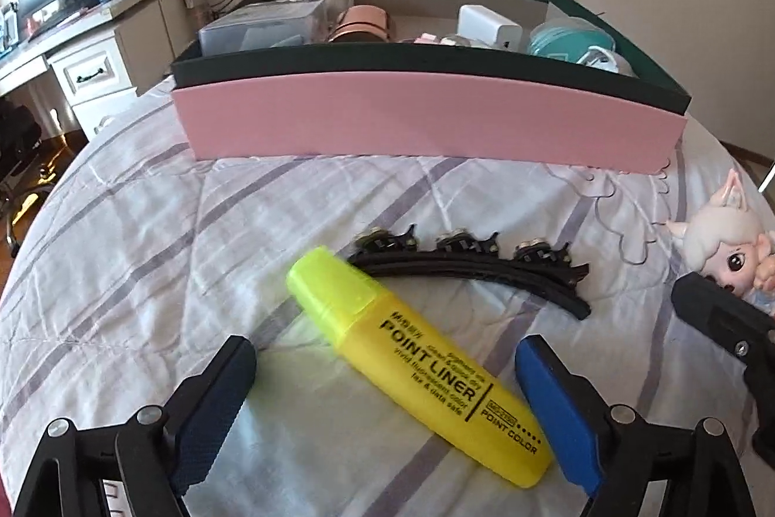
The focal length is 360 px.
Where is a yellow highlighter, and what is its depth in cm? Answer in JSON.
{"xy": [368, 325], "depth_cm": 10.2}
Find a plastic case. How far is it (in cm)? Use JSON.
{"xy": [270, 23], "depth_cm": 15.3}
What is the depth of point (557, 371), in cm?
8.6
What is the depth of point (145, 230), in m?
0.140
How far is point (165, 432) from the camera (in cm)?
6.1
